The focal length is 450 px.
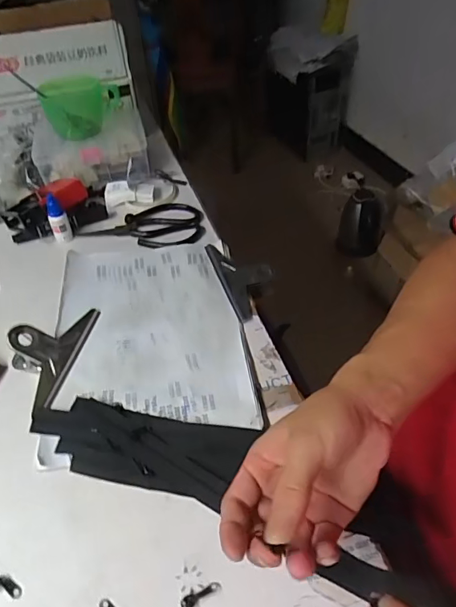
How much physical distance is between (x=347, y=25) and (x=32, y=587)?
7.707 ft

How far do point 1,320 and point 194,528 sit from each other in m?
0.381

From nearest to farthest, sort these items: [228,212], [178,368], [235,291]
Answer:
1. [178,368]
2. [235,291]
3. [228,212]

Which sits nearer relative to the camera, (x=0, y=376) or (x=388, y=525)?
(x=388, y=525)

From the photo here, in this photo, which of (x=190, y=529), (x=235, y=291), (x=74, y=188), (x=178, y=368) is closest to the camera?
(x=190, y=529)

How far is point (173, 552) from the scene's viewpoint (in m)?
0.368

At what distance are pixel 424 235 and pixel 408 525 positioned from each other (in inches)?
43.89

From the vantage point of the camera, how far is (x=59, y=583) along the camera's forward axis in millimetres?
355

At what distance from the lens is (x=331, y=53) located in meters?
2.070

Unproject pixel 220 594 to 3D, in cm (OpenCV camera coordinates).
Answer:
(-0.5, 22.0, 34.4)

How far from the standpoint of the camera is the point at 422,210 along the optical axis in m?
1.416

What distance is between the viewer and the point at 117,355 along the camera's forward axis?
0.506 meters

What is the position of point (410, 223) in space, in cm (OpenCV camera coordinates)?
(56.5, -24.9, 141.1)

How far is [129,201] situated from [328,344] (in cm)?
140.1

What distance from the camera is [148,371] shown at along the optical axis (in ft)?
1.609

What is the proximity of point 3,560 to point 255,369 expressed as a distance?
27.8cm

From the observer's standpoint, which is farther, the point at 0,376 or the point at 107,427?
the point at 0,376

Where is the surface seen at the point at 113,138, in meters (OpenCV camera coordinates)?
(-0.190, -0.275, 0.756)

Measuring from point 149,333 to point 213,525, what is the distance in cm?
22.6

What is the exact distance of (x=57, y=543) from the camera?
376mm

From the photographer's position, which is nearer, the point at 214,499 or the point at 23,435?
the point at 214,499

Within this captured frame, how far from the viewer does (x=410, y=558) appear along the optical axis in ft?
1.383

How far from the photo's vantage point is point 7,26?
0.845 metres
